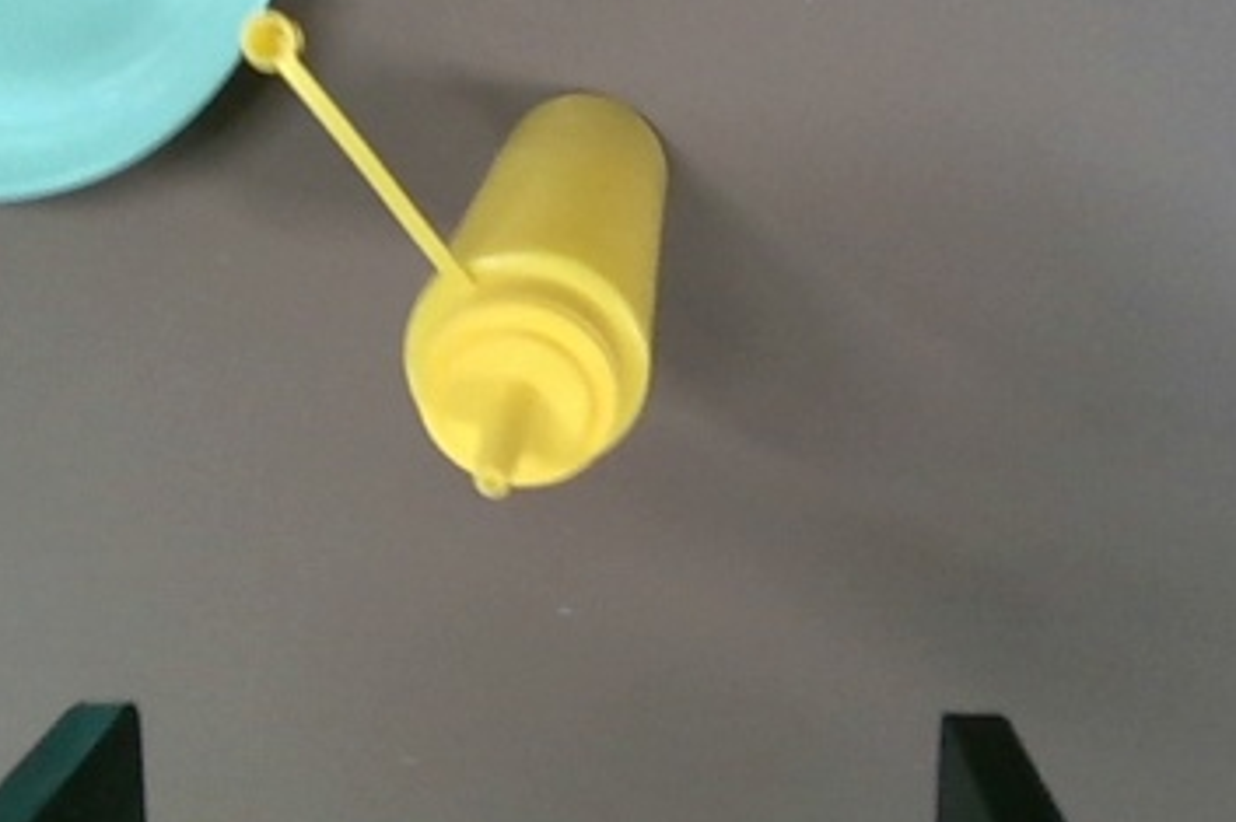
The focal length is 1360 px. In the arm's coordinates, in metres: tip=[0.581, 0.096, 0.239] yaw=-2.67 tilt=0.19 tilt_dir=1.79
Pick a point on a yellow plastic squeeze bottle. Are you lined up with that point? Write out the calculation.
Yellow plastic squeeze bottle: at (537, 313)
Where the gripper would land: (603, 420)
Gap right in the picture ≈ -0.012 m
Gap up in the picture ≈ 0.021 m
Picture right, in the arm's axes = (cos(yaw), sin(yaw)) = (cos(-2.67), sin(-2.67)) = (-0.891, -0.454)
Picture up, in the arm's axes = (-sin(yaw), cos(yaw)) = (0.454, -0.891)
Move = gap right × picture right + gap up × picture up = -0.012 × (-0.891, -0.454) + 0.021 × (0.454, -0.891) = (0.020, -0.013) m
Target = tip + move = (0.581, 0.096) + (0.020, -0.013) = (0.601, 0.083) m
Length of the move = √(0.020² + (-0.013)²) = 0.024 m
Lined up (within 0.02 m)? 0.024 ≥ 0.02, so no
